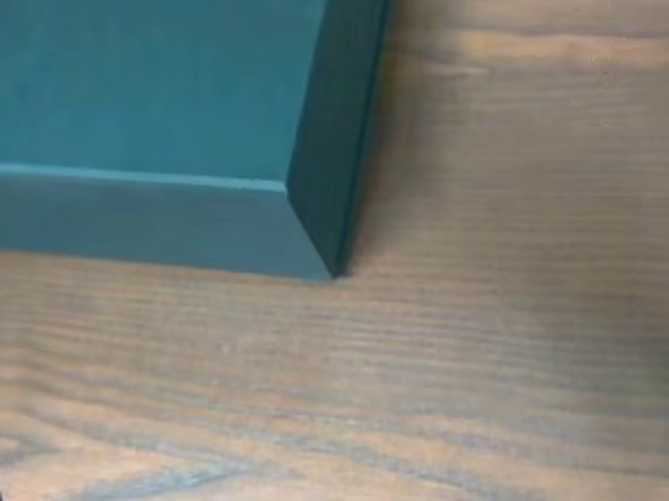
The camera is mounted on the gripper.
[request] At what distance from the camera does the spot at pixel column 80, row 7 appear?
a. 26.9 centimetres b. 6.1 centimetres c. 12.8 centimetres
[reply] a.
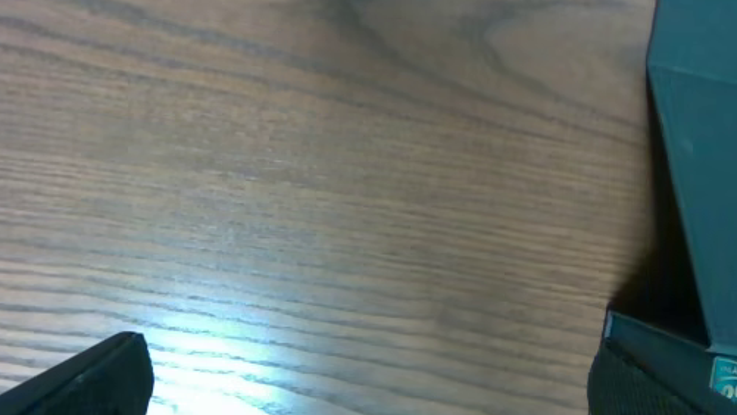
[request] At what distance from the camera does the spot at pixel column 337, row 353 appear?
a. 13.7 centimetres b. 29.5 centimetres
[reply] b.
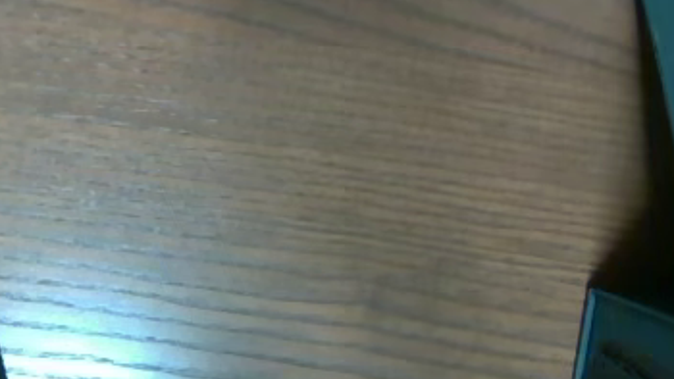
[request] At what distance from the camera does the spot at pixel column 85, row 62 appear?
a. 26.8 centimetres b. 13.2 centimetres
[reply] a.
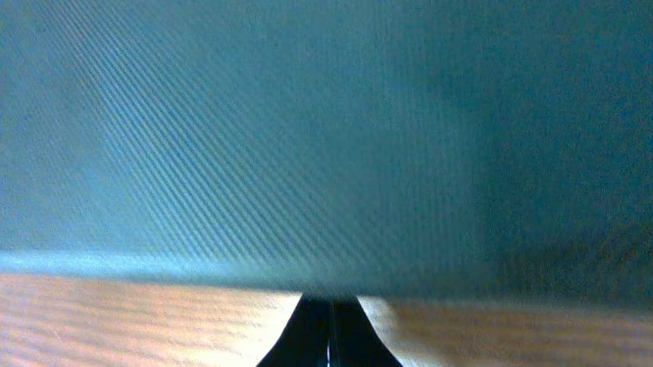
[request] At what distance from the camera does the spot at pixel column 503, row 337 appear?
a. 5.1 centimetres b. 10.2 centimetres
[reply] b.
